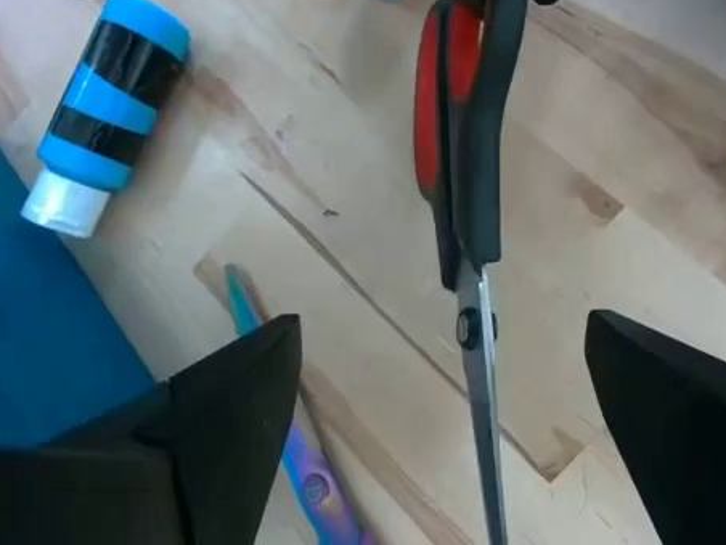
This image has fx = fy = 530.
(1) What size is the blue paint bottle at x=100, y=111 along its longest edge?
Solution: approximately 10.0 cm
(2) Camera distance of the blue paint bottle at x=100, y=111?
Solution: approximately 20.5 cm
